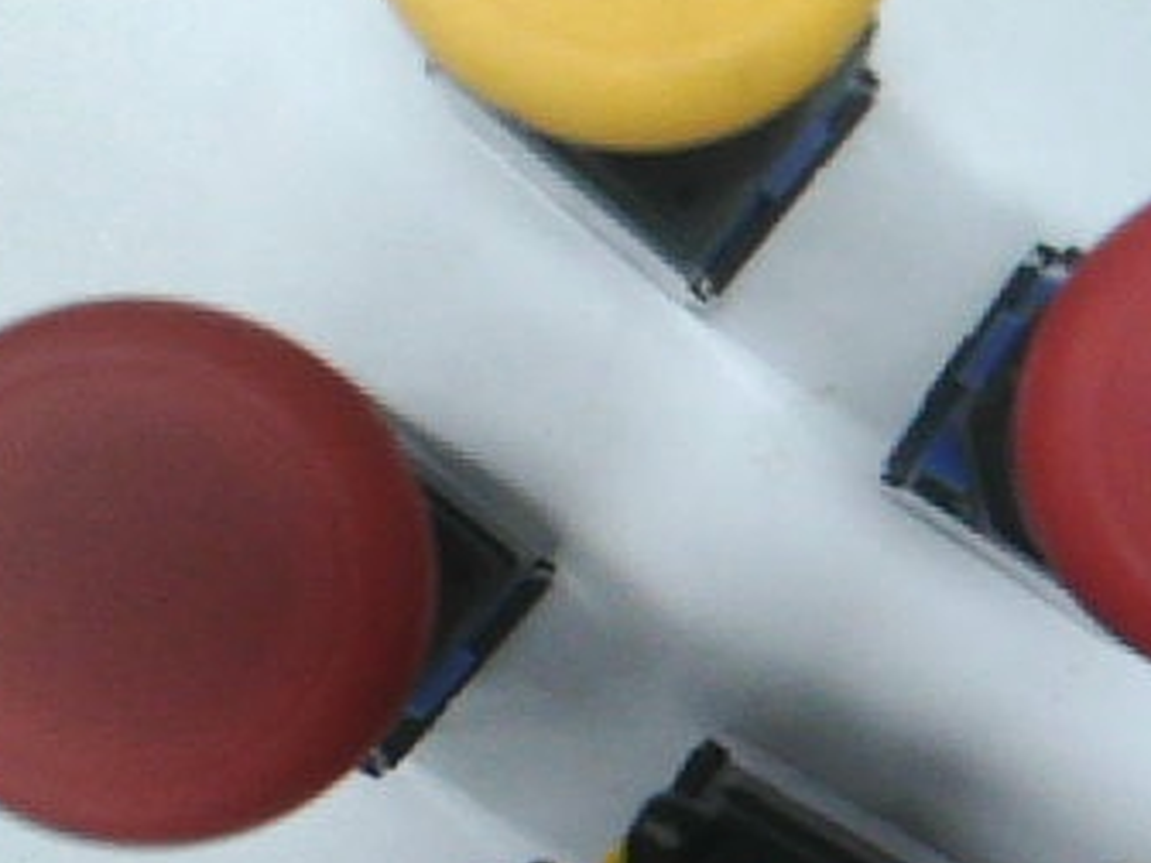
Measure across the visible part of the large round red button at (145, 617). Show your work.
Actual size ~ 3.7 cm
Edge pixels: (145, 303), (145, 840)
Size in pixels = 840 - 303 = 537 px
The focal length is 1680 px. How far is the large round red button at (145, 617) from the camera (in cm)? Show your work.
Depth = focal length * actual size / size in pixels = 1680 * 3.7 / 537 = 11.6 cm
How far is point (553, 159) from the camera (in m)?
0.161
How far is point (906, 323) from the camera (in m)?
0.195
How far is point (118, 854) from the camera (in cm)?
19.2
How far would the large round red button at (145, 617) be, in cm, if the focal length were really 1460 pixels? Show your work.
Depth = focal length * actual size / size in pixels = 1460 * 3.7 / 537 = 10.1 cm
